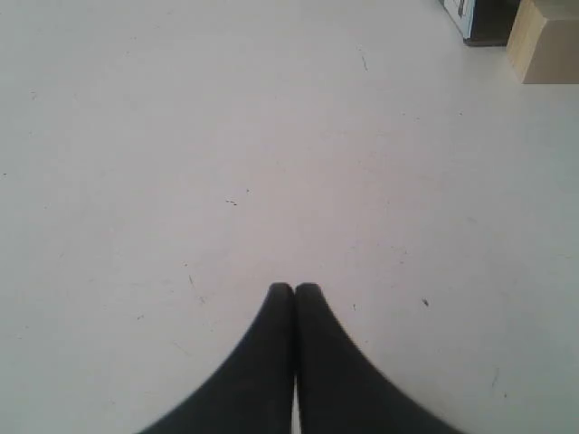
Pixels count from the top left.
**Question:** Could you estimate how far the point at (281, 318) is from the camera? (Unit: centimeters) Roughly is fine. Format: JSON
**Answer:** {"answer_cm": 10}

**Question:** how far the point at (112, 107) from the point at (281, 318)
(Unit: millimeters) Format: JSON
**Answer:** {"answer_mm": 402}

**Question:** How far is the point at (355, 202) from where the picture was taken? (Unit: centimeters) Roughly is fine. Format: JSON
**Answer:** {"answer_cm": 32}

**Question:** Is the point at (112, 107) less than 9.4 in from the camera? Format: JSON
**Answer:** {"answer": false}

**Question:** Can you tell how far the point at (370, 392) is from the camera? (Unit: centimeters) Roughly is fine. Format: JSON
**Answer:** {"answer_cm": 7}

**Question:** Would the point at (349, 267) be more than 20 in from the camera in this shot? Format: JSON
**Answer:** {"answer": false}

